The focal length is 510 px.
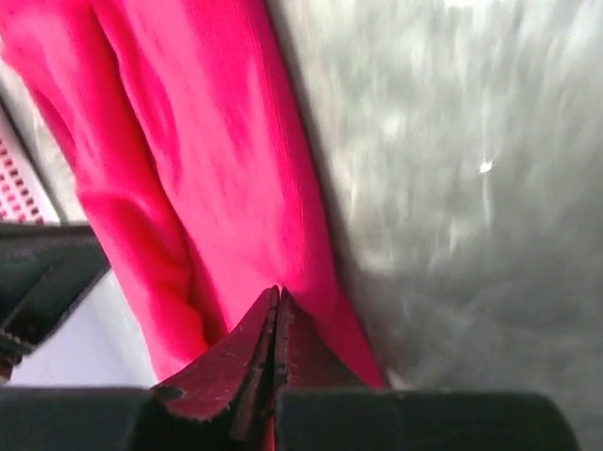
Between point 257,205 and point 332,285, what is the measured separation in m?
0.029

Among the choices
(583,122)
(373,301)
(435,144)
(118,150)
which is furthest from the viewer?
(118,150)

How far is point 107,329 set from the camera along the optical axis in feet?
2.321

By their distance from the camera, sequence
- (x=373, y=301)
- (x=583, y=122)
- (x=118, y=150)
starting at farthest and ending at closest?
(x=118, y=150), (x=373, y=301), (x=583, y=122)

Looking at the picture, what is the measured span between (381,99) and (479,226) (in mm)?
29

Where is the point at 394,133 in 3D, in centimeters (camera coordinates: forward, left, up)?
(9.4, -1.7, 1.7)

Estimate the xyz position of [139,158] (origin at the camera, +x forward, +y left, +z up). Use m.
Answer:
(0.189, 0.061, 0.025)

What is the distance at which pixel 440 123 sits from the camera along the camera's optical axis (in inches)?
3.35

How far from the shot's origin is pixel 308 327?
0.366ft

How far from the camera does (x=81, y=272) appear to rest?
274 millimetres

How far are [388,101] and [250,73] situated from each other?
0.118ft

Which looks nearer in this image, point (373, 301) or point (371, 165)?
point (371, 165)

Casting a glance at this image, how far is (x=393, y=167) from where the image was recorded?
9.8 centimetres

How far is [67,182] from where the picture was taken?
0.401 meters

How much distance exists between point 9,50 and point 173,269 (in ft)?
0.437

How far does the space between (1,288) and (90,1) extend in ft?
0.567

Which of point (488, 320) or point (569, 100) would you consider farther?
point (488, 320)

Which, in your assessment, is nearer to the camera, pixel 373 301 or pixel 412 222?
pixel 412 222

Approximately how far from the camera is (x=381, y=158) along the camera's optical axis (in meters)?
0.100

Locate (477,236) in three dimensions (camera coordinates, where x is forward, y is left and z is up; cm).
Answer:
(8.9, -3.1, -0.2)

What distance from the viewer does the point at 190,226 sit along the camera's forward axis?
0.179 m

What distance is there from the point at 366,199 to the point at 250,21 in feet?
0.148

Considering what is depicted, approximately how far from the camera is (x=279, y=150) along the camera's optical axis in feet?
0.379
